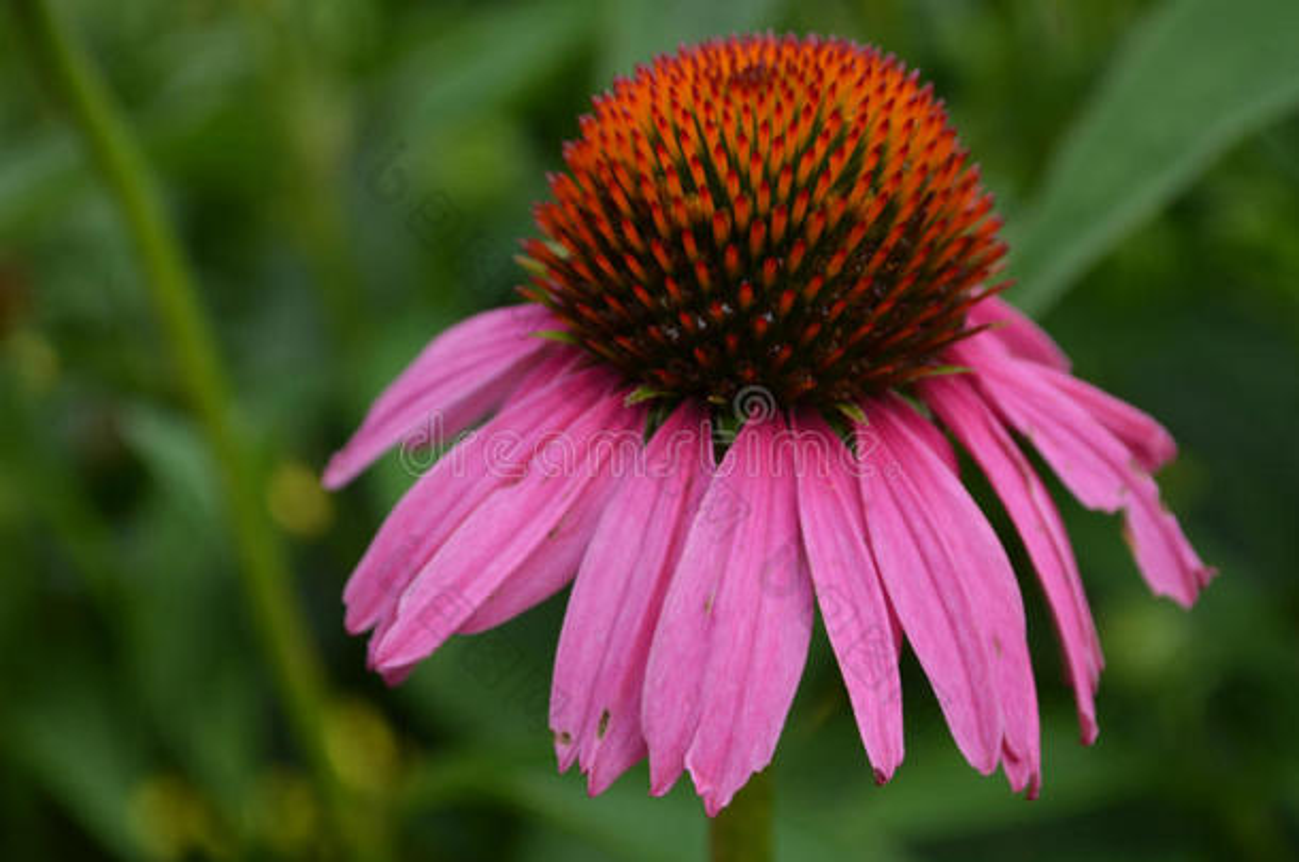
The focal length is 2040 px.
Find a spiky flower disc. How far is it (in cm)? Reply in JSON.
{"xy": [765, 224], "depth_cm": 15.9}
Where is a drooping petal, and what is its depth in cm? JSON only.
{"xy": [731, 626], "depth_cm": 13.8}
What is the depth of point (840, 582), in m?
0.141
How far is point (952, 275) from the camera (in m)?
0.162
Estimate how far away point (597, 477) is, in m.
0.149
